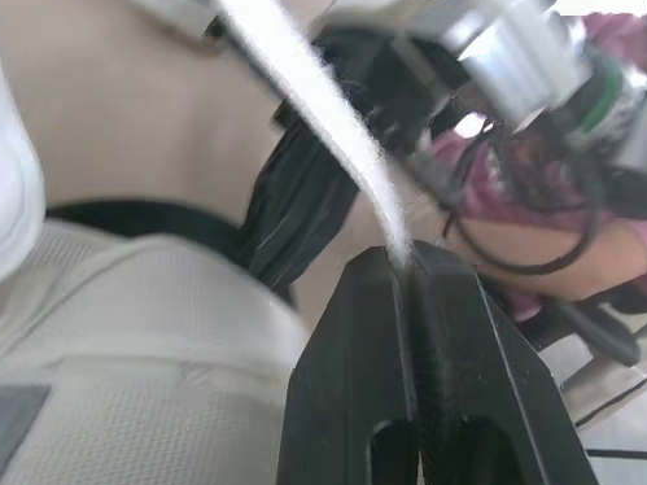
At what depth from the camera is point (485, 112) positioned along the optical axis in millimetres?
168

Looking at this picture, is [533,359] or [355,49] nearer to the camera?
[533,359]

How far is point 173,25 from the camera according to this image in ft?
0.93

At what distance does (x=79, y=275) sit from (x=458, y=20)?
4.92 inches

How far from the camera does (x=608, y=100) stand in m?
0.27

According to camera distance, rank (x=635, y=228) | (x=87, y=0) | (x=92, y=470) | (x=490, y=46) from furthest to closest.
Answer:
(x=635, y=228) → (x=87, y=0) → (x=490, y=46) → (x=92, y=470)

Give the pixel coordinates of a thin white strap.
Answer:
[326,100]

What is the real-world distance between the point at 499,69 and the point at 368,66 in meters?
0.05

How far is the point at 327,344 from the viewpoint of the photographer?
0.217ft

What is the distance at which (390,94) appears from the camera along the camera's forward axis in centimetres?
18.0

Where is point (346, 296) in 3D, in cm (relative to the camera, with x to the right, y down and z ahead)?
(0.3, 0.7, 7.2)

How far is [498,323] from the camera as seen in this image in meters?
0.07

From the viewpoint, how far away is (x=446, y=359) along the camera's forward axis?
0.202 ft

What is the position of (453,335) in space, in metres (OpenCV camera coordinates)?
(0.016, 0.012, 0.064)

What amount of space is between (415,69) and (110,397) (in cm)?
14.3

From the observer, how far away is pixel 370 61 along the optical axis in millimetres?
179

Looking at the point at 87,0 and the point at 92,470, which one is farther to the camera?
the point at 87,0
